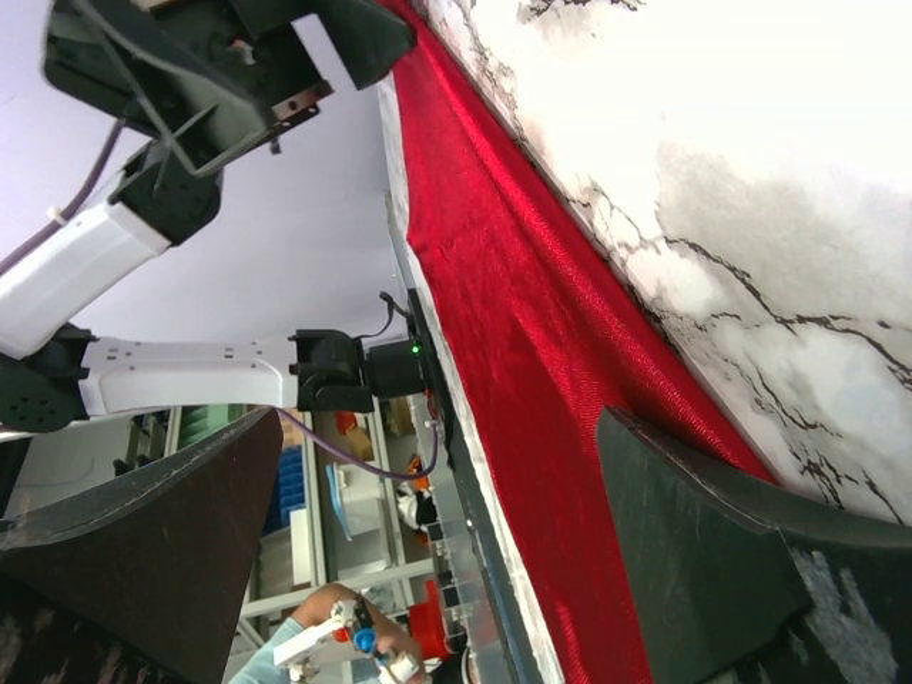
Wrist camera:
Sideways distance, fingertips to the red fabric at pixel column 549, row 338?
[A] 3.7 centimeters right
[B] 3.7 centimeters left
[A] 3.7 centimeters right
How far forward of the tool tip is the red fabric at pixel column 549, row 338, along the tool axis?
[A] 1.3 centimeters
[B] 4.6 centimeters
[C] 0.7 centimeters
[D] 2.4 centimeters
[B] 4.6 centimeters
